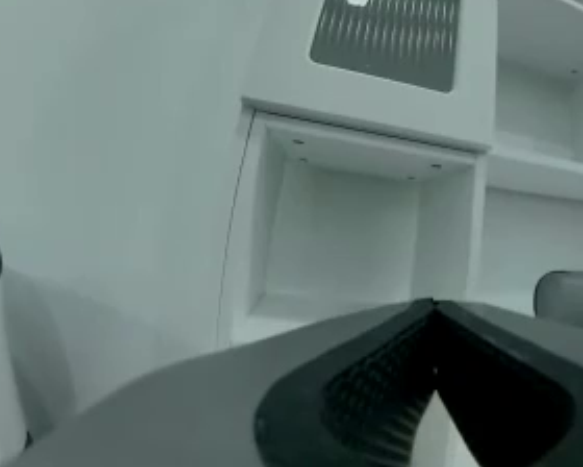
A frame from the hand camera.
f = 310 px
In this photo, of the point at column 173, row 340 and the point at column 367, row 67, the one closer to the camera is the point at column 367, row 67.
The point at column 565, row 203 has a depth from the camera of 53 centimeters.
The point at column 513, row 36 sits 43 centimeters from the camera.
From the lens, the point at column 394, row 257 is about 56 centimeters away.
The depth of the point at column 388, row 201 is 56 centimeters.
